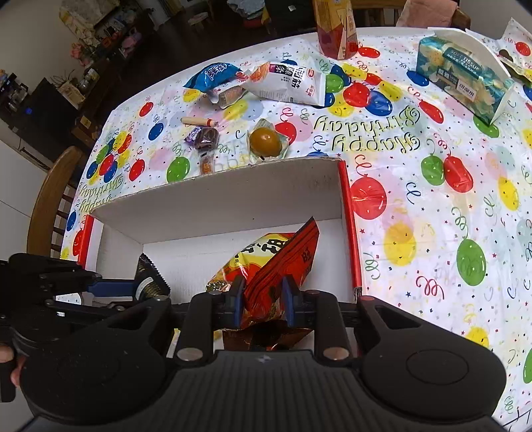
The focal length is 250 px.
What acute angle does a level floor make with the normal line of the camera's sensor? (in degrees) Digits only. 62
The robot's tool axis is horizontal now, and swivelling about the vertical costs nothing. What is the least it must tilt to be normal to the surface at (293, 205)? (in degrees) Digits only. 4
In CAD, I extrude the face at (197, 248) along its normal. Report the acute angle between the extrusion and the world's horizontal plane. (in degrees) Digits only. 88
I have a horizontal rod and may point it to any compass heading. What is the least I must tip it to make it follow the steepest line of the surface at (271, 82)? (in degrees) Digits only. 64
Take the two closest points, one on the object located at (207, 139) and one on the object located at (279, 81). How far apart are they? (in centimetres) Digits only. 8
